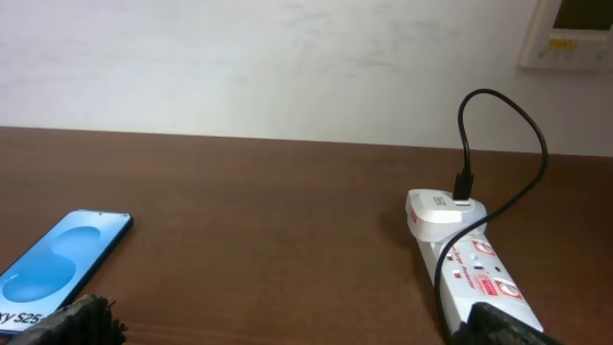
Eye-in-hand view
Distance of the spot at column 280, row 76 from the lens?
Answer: 58.1 cm
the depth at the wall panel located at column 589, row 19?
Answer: 53.1 cm
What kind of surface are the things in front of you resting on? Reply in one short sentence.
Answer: They are resting on a dark brown, wood-look tabletop.
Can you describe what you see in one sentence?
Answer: A brown table against a white wall holds a phone or phone box with a blue front on the left and a white power strip with a black cable plugged into an adapter on the right, with a pale panel on the wall above.
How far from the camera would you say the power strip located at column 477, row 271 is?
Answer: 32.8 cm
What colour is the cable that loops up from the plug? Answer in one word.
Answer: Black
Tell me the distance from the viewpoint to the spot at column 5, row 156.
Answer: 51.5 cm
